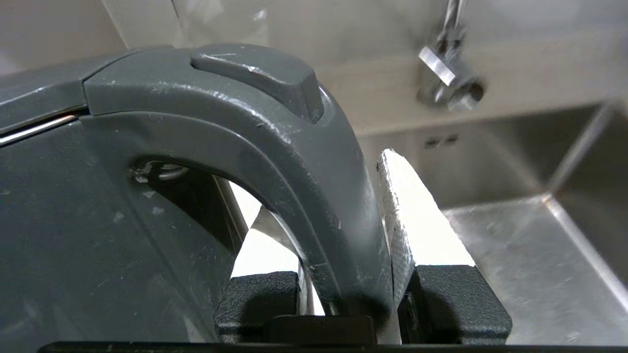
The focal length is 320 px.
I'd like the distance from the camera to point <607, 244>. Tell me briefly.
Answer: It's about 0.481 metres away.
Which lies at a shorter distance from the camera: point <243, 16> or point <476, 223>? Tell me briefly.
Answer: Point <243, 16> sits closer.
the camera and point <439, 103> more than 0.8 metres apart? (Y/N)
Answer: N
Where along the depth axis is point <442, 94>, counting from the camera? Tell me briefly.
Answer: Close to 0.404 metres.
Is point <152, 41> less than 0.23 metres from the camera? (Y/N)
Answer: N
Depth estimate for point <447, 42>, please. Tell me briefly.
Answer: Estimated at 0.384 metres.
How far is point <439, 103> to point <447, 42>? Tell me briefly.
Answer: Estimated: 0.078 metres.
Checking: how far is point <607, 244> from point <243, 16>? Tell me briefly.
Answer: Close to 0.617 metres.
